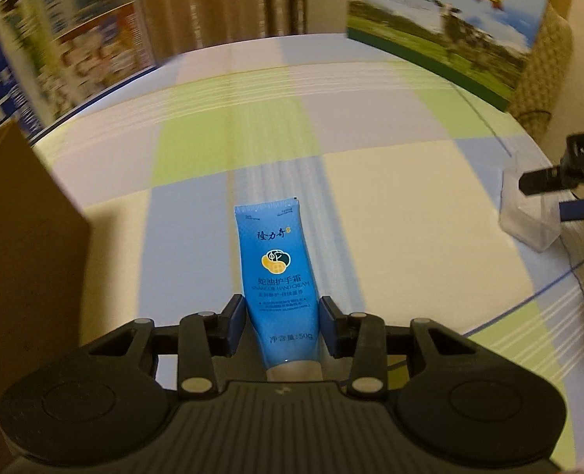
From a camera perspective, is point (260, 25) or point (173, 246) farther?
point (260, 25)

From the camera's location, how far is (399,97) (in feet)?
0.932

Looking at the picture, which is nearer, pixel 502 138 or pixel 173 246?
pixel 173 246

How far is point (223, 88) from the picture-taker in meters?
0.295

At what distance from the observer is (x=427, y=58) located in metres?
0.311

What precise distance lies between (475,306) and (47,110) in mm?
509

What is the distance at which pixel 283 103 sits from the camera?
275 millimetres

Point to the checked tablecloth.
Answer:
(368, 120)

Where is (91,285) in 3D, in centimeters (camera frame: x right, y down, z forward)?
(-14.8, 3.7, 17.6)

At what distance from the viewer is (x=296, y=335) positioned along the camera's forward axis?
133 mm

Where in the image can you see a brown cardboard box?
[20, 237]

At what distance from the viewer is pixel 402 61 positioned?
334mm

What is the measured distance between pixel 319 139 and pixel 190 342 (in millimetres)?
210

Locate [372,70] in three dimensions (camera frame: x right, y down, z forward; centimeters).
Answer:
(10.5, -21.1, 31.6)

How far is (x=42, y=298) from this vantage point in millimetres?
128

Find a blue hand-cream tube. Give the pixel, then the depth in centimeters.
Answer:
[274,264], 14.8 centimeters

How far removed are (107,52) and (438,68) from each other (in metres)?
0.445

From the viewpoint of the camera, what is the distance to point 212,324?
10.2 centimetres

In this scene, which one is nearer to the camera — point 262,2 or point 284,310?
point 284,310

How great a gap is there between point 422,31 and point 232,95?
267mm
